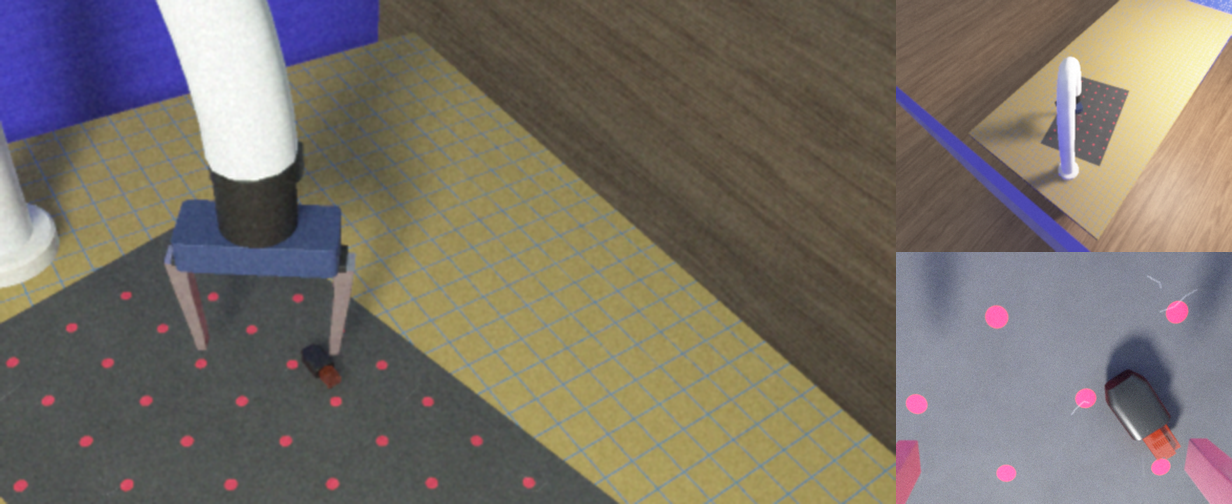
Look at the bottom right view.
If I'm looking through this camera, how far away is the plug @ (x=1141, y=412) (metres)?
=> About 0.147 m
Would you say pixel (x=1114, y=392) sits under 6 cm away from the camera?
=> No
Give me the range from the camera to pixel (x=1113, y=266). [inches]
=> About 5.5 in
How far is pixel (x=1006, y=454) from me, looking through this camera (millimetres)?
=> About 162 mm
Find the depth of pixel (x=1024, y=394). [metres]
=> About 0.153 m
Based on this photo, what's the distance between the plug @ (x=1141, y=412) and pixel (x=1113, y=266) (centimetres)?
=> About 5.8 cm
